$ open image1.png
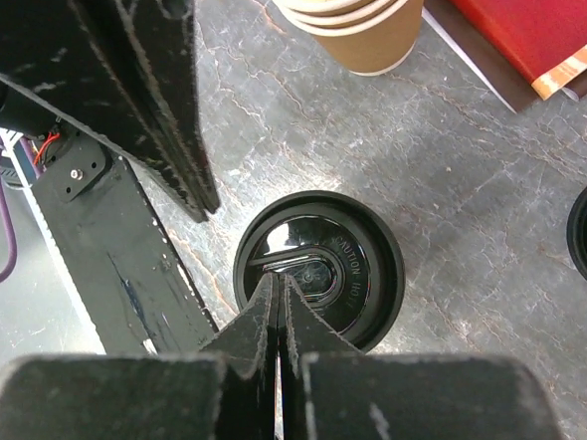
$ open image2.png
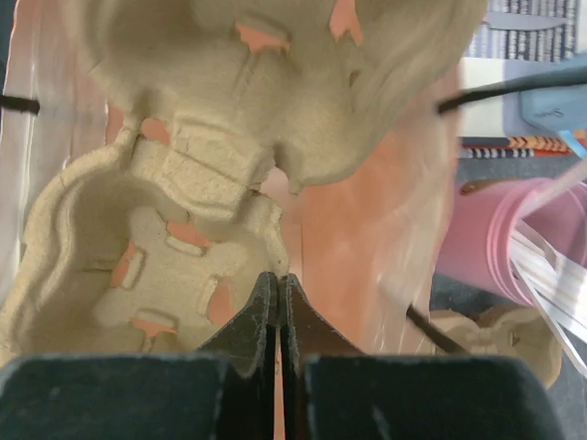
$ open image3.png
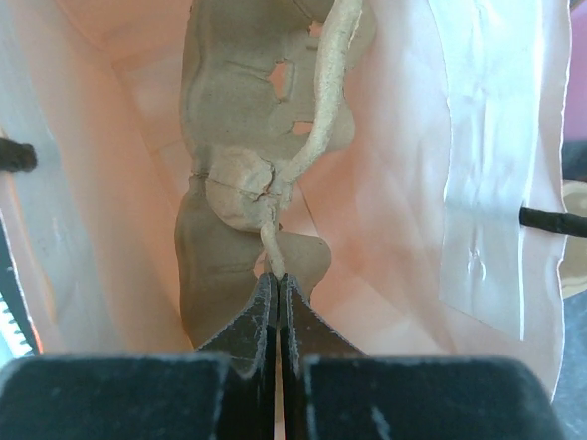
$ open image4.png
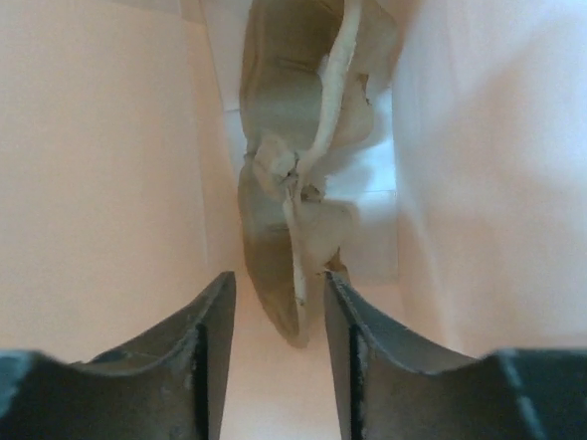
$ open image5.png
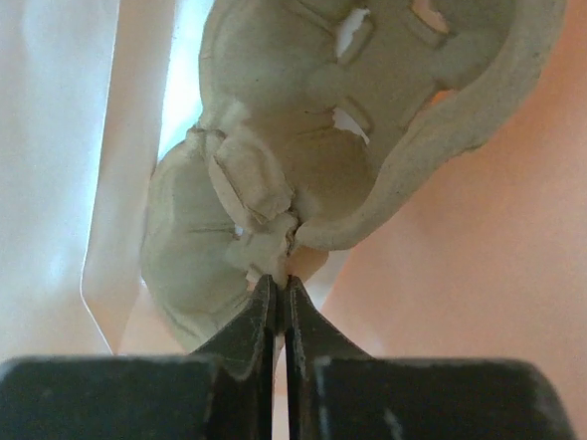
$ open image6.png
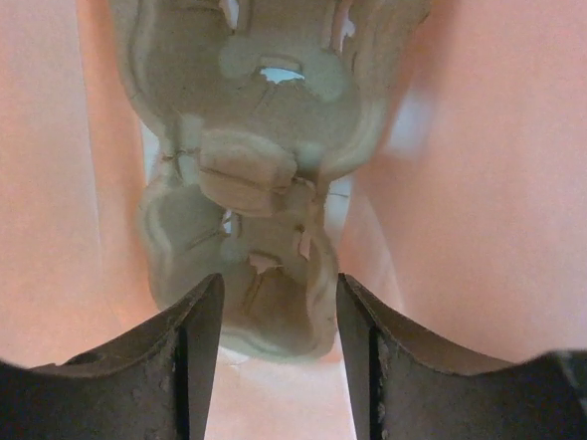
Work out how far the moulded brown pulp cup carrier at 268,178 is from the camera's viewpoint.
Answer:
13.3 cm
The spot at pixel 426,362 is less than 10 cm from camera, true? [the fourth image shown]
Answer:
yes
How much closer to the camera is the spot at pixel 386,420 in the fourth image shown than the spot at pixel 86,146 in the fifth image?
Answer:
10.5 cm
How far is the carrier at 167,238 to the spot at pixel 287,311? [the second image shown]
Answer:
9.8 cm
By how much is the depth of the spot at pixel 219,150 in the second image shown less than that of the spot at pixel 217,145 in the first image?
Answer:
18.4 cm
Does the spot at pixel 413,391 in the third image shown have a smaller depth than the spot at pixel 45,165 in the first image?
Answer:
yes
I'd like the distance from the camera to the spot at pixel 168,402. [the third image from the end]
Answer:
6.2 cm
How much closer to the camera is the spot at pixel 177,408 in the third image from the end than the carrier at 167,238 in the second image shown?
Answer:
11.6 cm
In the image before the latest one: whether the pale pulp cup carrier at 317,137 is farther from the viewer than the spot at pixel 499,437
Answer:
yes
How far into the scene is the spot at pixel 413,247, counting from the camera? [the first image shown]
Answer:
27.3 cm
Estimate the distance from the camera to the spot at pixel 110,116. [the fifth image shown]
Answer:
16.4 cm
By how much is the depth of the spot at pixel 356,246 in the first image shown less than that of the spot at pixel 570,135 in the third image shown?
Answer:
12.1 cm
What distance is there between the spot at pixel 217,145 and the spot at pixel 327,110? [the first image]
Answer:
9.8 cm
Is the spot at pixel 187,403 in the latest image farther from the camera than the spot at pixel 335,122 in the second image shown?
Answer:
no
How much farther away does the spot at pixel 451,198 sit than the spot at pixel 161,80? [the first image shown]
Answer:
17.8 cm
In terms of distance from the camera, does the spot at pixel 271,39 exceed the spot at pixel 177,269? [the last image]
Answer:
no
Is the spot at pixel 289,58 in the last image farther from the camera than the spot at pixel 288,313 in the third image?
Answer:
yes
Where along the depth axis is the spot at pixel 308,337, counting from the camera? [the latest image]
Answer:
15.6 cm
